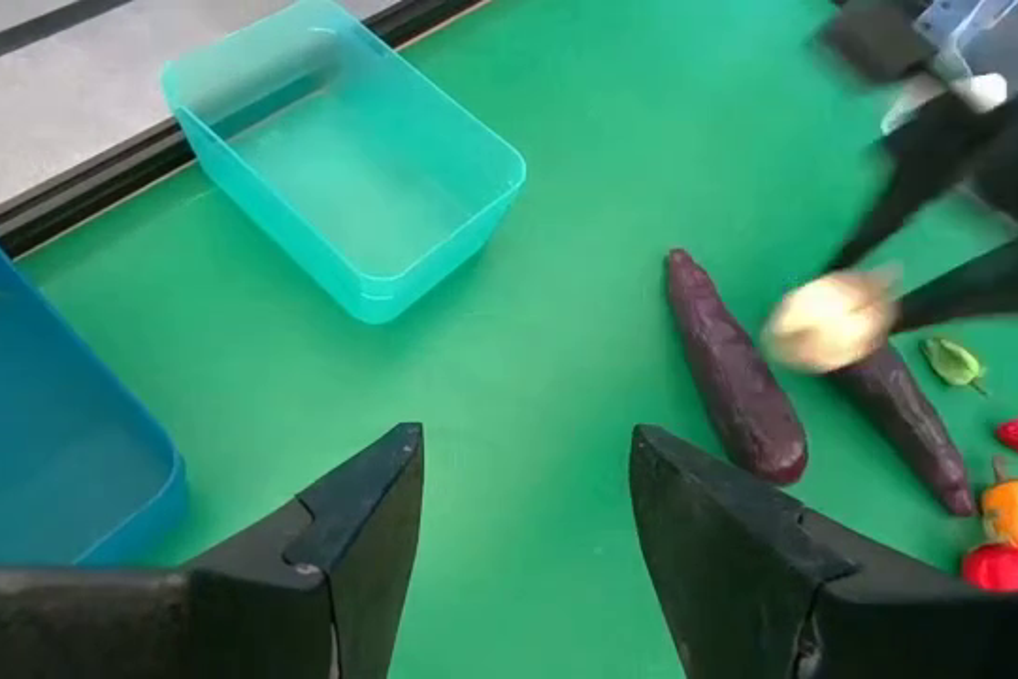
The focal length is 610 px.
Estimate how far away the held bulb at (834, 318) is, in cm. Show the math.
Real size ≈ 4.3 cm
Opposite edges: (820, 276), (850, 365)
Size in pixels = √((850 − 820)² + (365 − 276)²) = 94 px
Depth = focal length × real size ÷ size in pixels = 610 × 4.3 ÷ 94 = 27.9 cm
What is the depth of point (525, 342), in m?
0.37
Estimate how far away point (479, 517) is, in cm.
32.0
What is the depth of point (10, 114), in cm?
127.2
